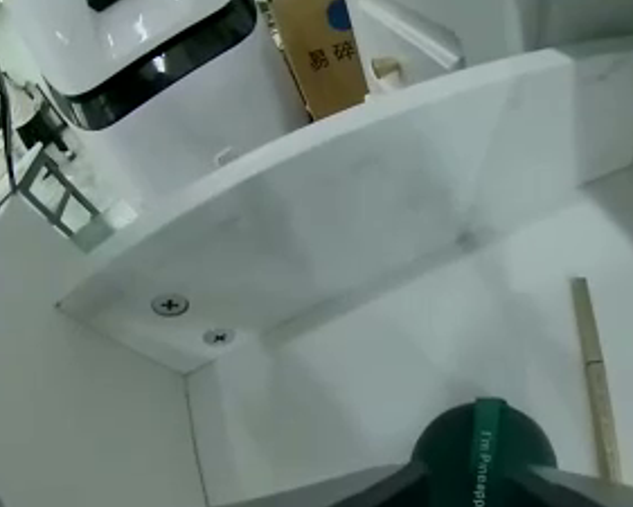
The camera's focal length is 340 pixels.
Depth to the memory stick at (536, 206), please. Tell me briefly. I don't see any memory stick in this image.
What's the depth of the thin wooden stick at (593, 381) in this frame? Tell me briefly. Looks like 0.096 m.
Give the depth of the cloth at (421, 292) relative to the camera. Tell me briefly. I can't tell, because I don't see any cloth.
